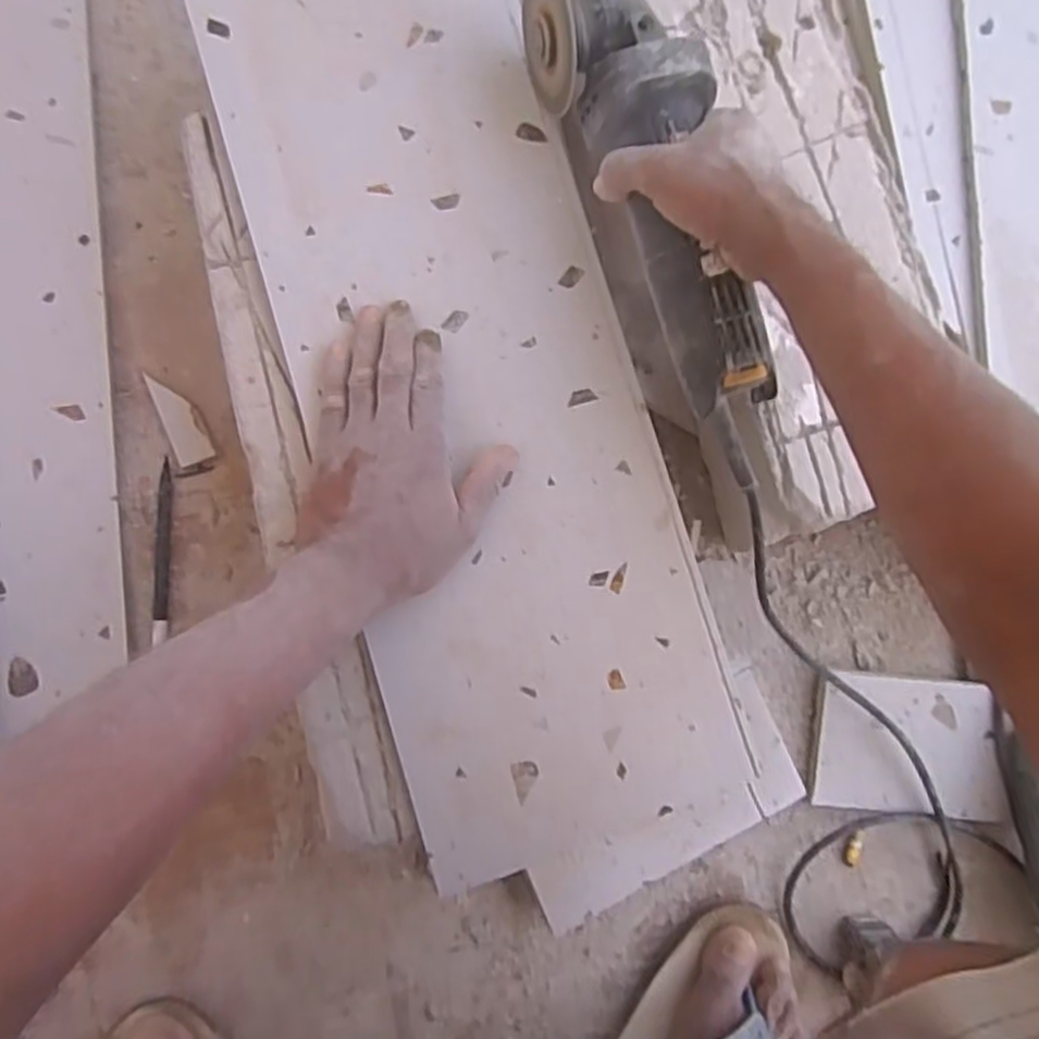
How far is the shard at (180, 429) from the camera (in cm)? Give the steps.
Endpoints: (145, 373), (180, 473)
True size ≈ 7.5 cm
Apparent size = √((180 − 145)² + (473 − 373)²) = 106 px
Focal length ≈ 790 px
Distance from the camera = focal length × true size / apparent size = 790 × 7.5 / 106 = 55.9 cm
